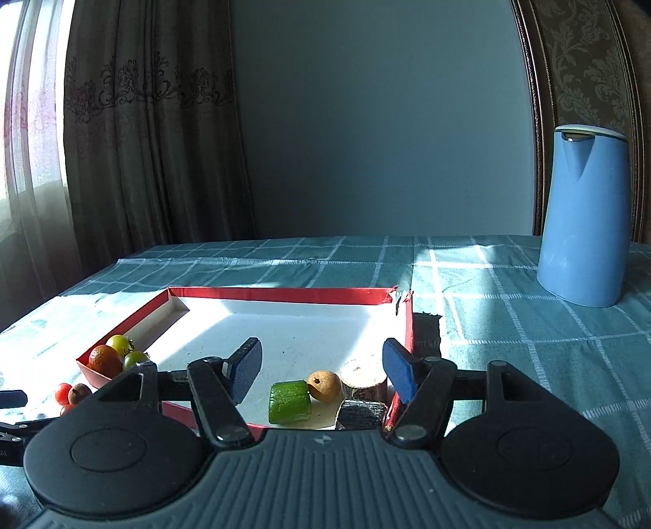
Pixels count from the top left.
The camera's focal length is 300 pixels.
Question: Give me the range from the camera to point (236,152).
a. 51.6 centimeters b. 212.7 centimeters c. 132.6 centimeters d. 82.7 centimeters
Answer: c

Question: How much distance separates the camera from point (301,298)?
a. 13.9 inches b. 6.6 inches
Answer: a

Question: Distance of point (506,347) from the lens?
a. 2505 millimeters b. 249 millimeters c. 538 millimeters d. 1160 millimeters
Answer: b

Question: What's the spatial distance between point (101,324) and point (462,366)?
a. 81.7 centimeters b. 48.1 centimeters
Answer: b

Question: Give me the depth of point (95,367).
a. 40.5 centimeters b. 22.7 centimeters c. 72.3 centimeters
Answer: b

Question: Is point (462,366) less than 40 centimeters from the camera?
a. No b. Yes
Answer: b

